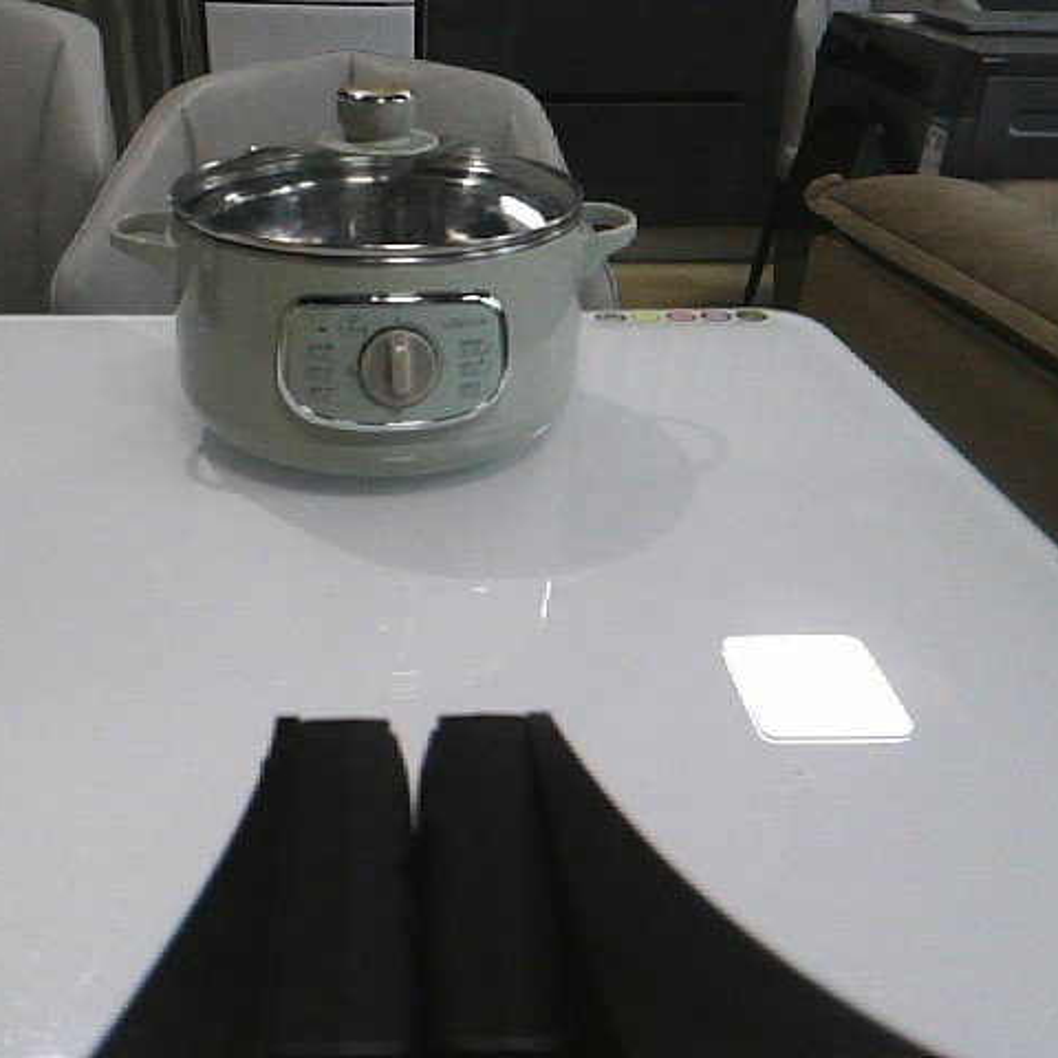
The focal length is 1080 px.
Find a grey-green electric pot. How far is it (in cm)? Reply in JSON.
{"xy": [378, 276], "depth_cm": 53.8}
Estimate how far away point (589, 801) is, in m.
0.09
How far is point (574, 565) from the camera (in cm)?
54.9
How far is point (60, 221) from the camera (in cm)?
134.2
